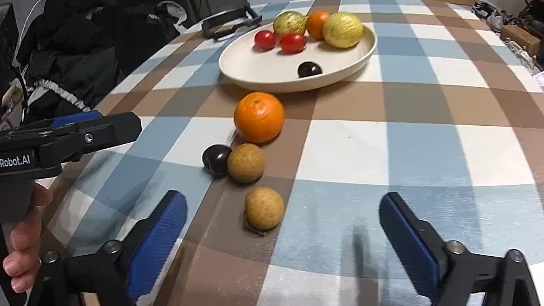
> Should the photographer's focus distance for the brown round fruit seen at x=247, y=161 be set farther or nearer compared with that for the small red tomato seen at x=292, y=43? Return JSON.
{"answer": "nearer"}
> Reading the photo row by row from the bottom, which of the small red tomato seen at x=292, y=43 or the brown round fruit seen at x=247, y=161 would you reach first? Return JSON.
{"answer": "the brown round fruit"}
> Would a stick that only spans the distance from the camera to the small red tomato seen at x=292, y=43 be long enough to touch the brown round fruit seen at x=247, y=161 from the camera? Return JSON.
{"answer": "yes"}
